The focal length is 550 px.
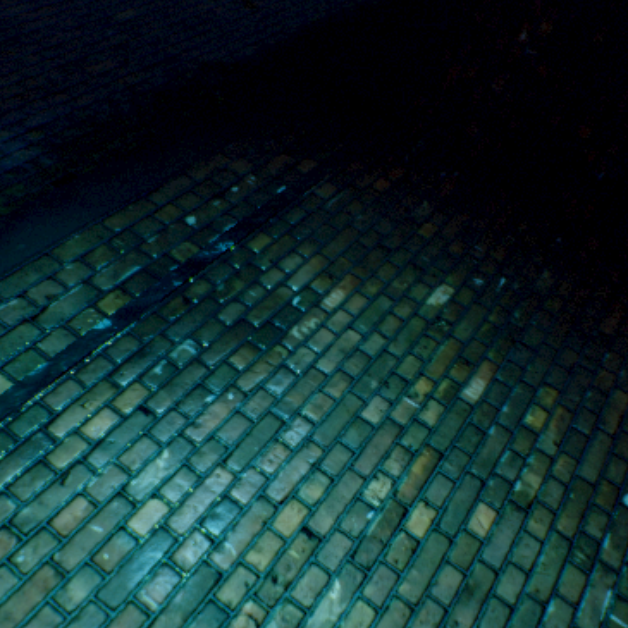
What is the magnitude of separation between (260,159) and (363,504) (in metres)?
2.00

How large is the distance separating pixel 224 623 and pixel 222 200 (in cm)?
197

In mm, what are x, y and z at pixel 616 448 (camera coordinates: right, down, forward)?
(1289, 575, 2215)

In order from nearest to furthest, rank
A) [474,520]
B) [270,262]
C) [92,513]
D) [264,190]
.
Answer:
1. [92,513]
2. [474,520]
3. [270,262]
4. [264,190]

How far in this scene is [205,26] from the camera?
396 centimetres

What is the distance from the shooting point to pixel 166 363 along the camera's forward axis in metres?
2.19

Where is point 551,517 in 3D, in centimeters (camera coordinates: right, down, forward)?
(91, 78, 197)

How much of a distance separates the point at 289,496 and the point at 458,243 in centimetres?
167

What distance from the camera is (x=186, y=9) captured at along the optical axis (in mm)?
4069

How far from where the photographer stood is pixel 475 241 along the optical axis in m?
2.95

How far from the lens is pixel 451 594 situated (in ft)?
5.72

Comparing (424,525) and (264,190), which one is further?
(264,190)

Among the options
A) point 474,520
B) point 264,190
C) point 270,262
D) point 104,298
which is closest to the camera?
point 474,520

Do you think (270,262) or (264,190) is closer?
(270,262)

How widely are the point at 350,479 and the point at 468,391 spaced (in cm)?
68

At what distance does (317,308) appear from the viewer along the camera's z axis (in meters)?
2.48

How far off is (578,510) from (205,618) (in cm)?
142

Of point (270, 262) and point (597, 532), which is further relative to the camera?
point (270, 262)

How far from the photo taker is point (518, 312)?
2.65 m

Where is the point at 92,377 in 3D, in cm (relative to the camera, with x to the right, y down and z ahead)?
(-83, 25, 210)

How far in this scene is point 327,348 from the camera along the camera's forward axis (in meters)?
2.35

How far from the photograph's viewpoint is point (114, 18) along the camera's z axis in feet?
12.6

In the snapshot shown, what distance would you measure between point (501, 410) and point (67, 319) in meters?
1.81
